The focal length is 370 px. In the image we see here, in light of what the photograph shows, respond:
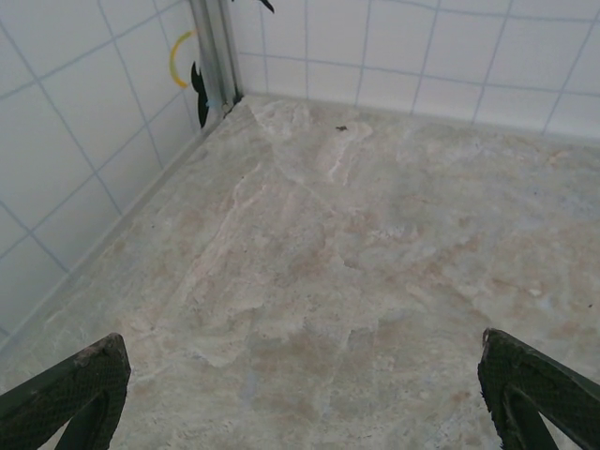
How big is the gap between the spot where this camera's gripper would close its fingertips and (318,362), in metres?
0.167

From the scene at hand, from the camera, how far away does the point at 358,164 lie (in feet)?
1.278

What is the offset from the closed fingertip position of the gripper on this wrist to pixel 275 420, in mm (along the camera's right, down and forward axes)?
(-16, 87, 132)

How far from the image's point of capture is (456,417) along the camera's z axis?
0.222 m

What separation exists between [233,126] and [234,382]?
31.2cm

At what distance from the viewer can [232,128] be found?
0.450 metres

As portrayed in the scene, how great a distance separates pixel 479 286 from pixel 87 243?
37.1cm

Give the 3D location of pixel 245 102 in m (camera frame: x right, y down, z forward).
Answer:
(-0.072, -0.166, 0.491)

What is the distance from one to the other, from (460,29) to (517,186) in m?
0.180

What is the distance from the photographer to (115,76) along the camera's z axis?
36.6 cm

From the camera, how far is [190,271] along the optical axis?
30.8 centimetres

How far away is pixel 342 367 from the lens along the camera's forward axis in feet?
0.809

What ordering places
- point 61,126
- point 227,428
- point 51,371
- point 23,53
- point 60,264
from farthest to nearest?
point 60,264, point 61,126, point 23,53, point 227,428, point 51,371

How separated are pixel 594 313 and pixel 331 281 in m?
0.191

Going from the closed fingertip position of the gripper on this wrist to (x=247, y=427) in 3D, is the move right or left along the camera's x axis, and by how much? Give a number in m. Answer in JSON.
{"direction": "left", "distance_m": 0.033}

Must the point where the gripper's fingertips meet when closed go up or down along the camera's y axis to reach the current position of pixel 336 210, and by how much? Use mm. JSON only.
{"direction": "up", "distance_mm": 48}

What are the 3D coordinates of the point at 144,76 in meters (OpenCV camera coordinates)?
(-0.171, -0.166, 0.404)

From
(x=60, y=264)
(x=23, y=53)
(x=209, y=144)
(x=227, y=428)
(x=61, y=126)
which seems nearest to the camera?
(x=227, y=428)

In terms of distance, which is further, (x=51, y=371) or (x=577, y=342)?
(x=577, y=342)

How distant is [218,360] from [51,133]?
0.803ft

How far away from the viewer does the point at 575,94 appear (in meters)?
0.395

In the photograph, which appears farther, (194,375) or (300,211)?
(300,211)

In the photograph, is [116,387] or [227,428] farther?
[227,428]

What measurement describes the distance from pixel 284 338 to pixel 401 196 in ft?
0.586

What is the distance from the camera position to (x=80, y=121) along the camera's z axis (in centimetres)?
34.0

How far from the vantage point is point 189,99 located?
1.602 ft

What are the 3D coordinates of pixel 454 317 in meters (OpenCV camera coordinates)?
(0.113, 0.066, 0.266)
